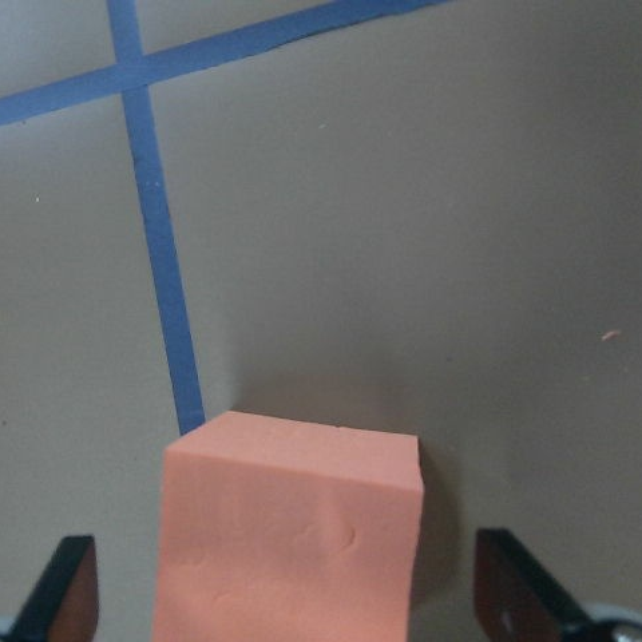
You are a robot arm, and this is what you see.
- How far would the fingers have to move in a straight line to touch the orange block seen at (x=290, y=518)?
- 2.1 cm.
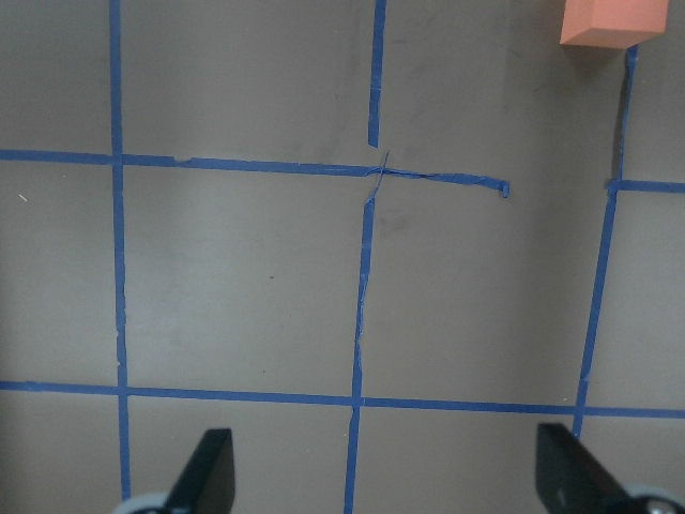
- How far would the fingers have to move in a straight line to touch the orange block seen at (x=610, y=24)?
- 40.5 cm.
